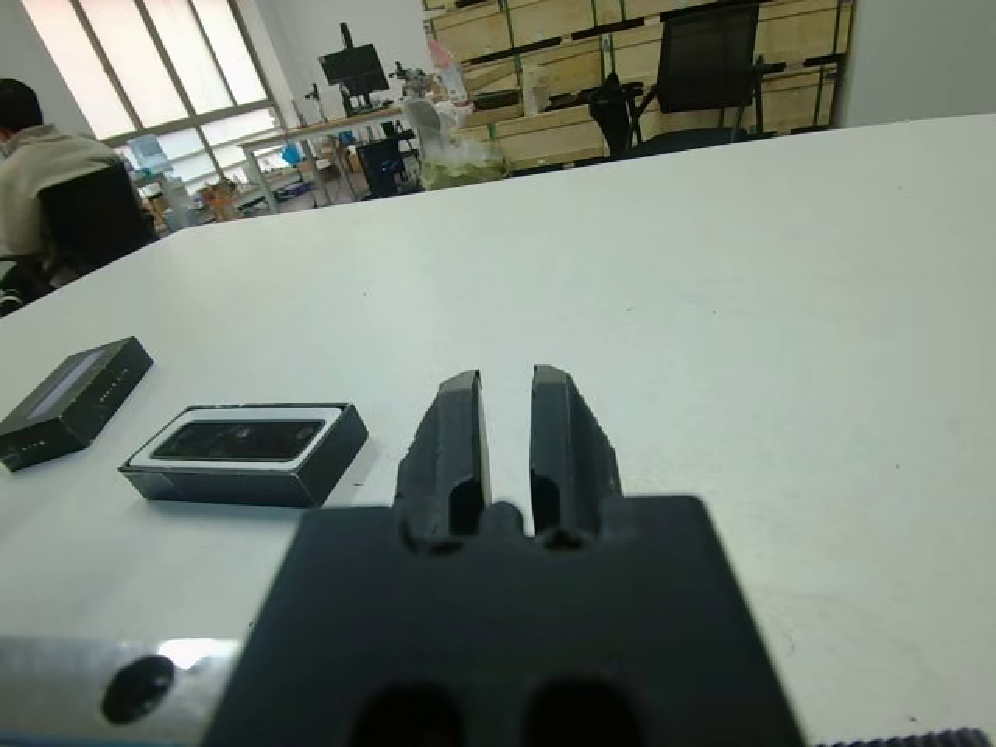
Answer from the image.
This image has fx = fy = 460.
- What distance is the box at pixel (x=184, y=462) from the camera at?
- It's 0.213m away.
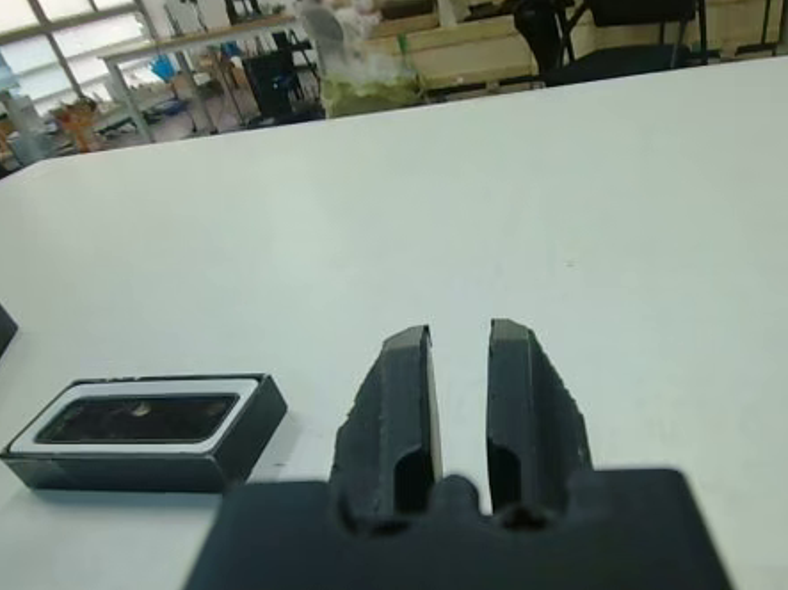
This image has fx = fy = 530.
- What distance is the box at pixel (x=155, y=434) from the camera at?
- It's 0.211m away.
